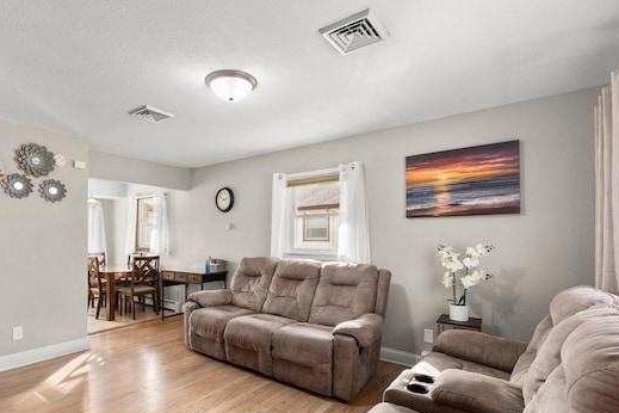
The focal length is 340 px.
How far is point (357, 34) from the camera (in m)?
1.938
